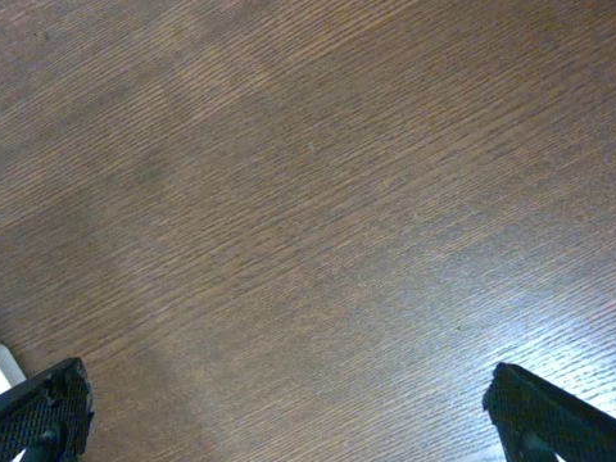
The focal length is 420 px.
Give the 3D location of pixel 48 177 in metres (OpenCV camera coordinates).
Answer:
(-0.158, -0.032, 0.244)

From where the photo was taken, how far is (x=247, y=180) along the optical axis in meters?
0.246

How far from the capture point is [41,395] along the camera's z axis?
7.4 centimetres

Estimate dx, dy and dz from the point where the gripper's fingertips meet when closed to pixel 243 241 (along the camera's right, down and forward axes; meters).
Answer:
(-0.034, -0.028, 0.152)

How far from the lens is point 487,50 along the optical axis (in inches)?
9.76

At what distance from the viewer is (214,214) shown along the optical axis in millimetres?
246

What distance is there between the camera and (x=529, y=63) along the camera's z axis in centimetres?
24.8

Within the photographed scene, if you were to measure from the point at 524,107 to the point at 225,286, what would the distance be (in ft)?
0.674

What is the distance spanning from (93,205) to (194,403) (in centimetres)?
13.4

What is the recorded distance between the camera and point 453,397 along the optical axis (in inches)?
9.83

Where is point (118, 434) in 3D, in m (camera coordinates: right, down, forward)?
(-0.115, 0.123, 0.246)

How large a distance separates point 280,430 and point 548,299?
0.579 ft

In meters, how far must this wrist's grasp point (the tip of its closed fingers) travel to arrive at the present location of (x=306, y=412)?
0.170

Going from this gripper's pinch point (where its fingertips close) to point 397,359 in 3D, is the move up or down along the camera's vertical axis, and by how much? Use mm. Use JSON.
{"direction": "down", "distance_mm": 42}

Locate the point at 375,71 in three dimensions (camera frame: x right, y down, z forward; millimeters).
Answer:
(39, -94, 247)

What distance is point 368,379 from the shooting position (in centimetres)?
24.9

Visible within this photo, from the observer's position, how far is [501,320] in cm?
25.0

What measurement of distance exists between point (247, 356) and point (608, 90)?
26.4cm

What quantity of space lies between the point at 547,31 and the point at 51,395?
11.64 inches

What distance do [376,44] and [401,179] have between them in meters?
0.081

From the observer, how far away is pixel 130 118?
0.244 m

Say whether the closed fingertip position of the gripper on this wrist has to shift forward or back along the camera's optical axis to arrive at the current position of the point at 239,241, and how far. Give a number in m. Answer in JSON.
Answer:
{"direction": "forward", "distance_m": 0.152}
